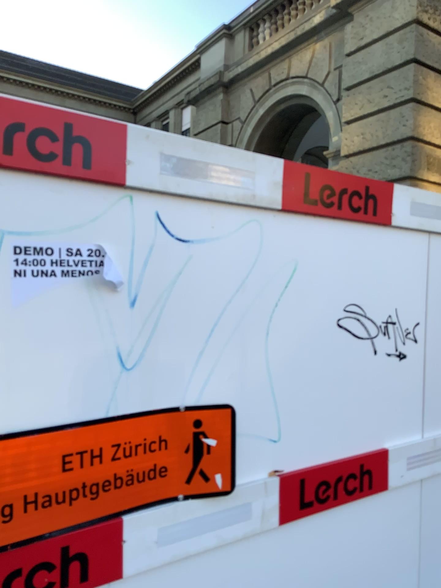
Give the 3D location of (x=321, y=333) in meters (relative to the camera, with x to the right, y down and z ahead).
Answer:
(0.34, 0.15, 1.60)

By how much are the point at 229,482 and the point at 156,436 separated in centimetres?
28

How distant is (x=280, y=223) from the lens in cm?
148

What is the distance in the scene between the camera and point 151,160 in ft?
4.08

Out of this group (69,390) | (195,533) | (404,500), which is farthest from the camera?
(404,500)

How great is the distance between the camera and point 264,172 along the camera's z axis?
4.67 ft

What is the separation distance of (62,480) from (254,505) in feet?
1.95

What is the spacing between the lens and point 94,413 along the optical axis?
1.16 m

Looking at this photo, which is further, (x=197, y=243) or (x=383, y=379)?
(x=383, y=379)

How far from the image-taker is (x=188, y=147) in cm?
130

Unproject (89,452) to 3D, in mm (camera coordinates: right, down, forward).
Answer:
(-308, 391, 1138)

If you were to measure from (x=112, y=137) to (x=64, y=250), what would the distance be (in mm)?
302

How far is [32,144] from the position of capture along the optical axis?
106cm

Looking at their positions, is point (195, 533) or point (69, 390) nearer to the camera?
point (69, 390)

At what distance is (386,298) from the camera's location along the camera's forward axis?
1770 millimetres

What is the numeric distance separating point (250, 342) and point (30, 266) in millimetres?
653

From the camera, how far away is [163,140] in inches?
50.4

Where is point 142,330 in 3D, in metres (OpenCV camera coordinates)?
(-0.20, 0.11, 1.24)

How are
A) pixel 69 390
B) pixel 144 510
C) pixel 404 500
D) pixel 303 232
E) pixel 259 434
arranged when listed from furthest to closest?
1. pixel 404 500
2. pixel 303 232
3. pixel 259 434
4. pixel 144 510
5. pixel 69 390

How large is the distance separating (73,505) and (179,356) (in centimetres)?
43

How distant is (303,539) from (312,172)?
46.7 inches

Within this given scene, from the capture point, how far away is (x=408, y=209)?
178cm

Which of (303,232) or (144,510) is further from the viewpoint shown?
(303,232)
